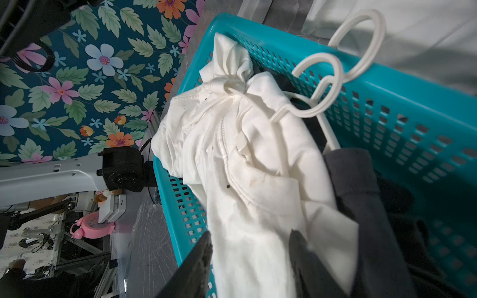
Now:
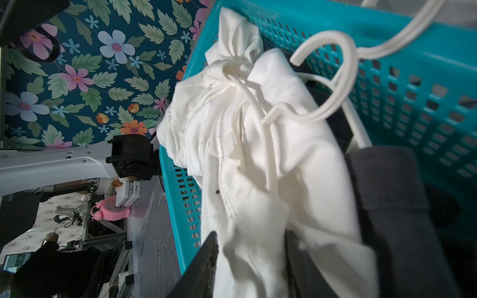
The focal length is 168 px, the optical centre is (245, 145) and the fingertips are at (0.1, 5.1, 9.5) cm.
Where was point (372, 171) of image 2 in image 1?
[339, 167]
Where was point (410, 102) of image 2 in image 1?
[369, 117]
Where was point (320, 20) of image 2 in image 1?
[299, 51]
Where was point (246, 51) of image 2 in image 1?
[238, 71]
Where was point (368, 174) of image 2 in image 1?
[337, 169]
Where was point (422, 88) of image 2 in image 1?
[375, 107]
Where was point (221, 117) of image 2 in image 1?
[220, 123]
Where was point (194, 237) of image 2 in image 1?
[191, 241]
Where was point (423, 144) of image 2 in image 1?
[383, 149]
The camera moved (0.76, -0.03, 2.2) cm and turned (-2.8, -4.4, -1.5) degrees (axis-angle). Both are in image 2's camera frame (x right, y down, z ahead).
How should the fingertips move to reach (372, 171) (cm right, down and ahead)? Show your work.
Match in image 1: (339, 167)
Lens distortion: small
With the camera's turn undone = (339, 167) rotated by (2.8, 4.4, 1.5) degrees = (356, 162)
Parallax in x = 356 - 372 = -16 px
Pixels from centre = 356 - 245 = 111 px
Depth = (focal length * move right - pixels from centre * move ahead) / parallax = (168 * 0.76 - 111 * 2.2) / (-16) = (127.68 - 244.2) / (-16) = -116.52 / (-16) = 7.3 cm
Right of the camera = (x - centre x) * depth / focal length = (372 - 245) * 7.3 / 168 = 5.5 cm
Down from the camera = (y - centre y) * depth / focal length = (171 - 145) * 7.3 / 168 = 1.1 cm
From the fingertips = (right, down, depth) - fingertips = (5.5, 1.1, 7.3) - (0.1, 5.1, 9.5) = (5.4, -4.0, -2.2) cm
If I closed now, would that point be between the fingertips? no
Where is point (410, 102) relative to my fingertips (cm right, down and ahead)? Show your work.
Match in image 1: (369, 117)
Lens distortion: small
With the camera's turn undone = (369, 117) rotated by (2.8, 4.4, 1.5) degrees = (392, 110)
Parallax in x = 392 - 410 = -18 px
Pixels from centre = 392 - 245 = 147 px
Depth = (focal length * move right - pixels from centre * move ahead) / parallax = (168 * 0.76 - 147 * 2.2) / (-18) = (127.68 - 323.4) / (-18) = -195.72 / (-18) = 10.9 cm
Right of the camera: about 10.7 cm
Down from the camera: about -2.6 cm
From the fingertips = (right, down, depth) - fingertips = (10.7, -2.6, 10.9) - (0.1, 5.1, 9.5) = (10.6, -7.7, 1.4) cm
If I closed now, would that point be between the fingertips? no
